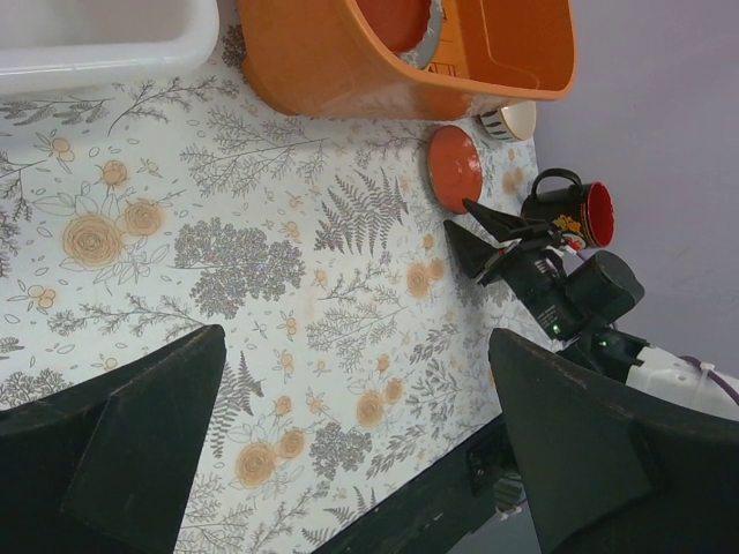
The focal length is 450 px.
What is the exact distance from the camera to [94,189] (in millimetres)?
338

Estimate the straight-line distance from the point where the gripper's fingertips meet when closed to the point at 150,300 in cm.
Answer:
27.0

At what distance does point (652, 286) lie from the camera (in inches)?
29.60

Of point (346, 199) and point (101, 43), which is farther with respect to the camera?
point (346, 199)

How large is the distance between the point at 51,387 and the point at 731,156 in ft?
2.827

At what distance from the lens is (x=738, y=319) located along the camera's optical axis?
0.680 meters

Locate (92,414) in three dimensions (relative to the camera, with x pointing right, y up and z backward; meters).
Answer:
(-0.047, -0.023, -0.078)

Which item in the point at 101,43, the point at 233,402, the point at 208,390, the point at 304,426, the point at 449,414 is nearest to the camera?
the point at 208,390

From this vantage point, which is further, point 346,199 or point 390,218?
point 390,218

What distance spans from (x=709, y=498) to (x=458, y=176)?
1.973 ft

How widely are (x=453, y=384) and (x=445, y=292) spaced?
0.126m

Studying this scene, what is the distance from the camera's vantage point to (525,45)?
1.850 ft

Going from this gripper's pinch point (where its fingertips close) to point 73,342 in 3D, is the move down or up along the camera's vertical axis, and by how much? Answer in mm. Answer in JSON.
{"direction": "down", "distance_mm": 26}

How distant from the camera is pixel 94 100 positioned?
13.41 inches

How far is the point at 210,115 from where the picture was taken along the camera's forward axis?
0.402 metres

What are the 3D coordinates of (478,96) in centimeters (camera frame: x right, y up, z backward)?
(11.4, 17.8, -43.5)

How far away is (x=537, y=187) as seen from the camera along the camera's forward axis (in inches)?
30.62

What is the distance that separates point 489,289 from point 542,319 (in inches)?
5.52

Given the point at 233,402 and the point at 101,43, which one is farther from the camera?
the point at 233,402

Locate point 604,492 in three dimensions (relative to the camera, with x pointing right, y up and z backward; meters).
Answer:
(0.044, -0.038, -0.080)

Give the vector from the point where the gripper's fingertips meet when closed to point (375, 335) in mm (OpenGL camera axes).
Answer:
(19, -44, -375)

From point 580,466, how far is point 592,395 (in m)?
0.015

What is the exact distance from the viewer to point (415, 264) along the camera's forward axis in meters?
0.575

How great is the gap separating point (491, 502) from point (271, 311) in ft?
1.532

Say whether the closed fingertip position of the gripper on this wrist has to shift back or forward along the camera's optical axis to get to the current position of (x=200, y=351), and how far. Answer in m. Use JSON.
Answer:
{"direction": "back", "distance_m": 0.021}

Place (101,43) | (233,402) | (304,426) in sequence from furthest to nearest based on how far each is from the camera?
(304,426)
(233,402)
(101,43)

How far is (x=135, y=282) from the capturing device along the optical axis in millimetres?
355
